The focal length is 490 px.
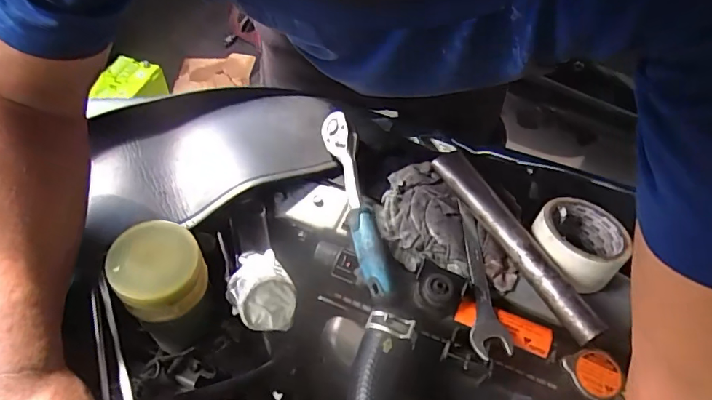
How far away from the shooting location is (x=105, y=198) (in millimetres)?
489

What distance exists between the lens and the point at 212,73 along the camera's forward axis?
2077 millimetres

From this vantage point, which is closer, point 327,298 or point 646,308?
point 646,308

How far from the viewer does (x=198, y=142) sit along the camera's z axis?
0.567 metres

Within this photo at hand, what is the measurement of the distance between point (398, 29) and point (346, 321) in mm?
321

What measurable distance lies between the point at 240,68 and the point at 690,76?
2.023m

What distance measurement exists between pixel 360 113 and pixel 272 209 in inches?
7.84

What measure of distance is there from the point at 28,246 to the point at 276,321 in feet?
0.694

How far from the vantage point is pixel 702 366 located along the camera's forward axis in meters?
0.199

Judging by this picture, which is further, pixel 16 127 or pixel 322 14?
pixel 16 127

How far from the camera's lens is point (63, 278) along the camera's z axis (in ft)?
1.320

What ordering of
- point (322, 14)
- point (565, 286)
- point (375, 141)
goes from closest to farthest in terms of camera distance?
point (322, 14) → point (565, 286) → point (375, 141)

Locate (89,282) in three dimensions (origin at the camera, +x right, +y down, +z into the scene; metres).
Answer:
(-0.257, 0.079, 0.469)

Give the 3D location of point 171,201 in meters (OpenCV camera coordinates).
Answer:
(-0.192, 0.002, 0.509)

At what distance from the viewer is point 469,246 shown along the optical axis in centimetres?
51.2

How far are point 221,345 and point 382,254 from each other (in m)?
0.204

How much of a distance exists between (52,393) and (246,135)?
13.51 inches

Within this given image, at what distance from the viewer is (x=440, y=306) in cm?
46.2

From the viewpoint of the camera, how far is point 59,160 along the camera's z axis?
1.284 ft

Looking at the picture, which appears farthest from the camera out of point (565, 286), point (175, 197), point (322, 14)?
point (175, 197)

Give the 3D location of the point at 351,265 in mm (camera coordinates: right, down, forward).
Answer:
(-5, 67, 503)

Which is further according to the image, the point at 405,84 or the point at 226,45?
the point at 226,45

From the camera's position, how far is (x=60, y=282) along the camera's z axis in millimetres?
397
